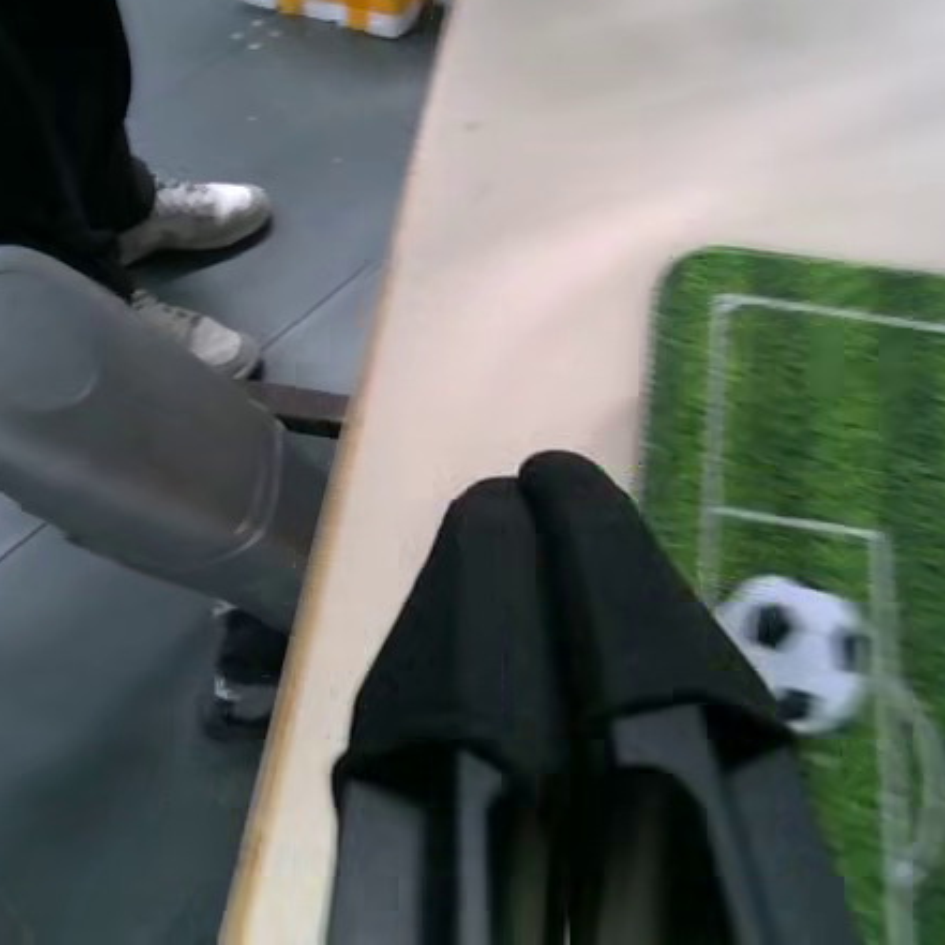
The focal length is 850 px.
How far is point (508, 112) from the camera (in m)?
0.20
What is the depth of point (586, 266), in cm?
17.9
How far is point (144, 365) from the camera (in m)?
0.37
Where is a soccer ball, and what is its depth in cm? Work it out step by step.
Pixel: (804, 639)
Edge pixels: (762, 578), (854, 715)
Span in the image = √((854 - 762)² + (715 - 578)²) = 165 px
Real span ≈ 2.5 cm
Depth = focal length · real span / span in the image = 850 · 2.5 / 165 = 12.9 cm
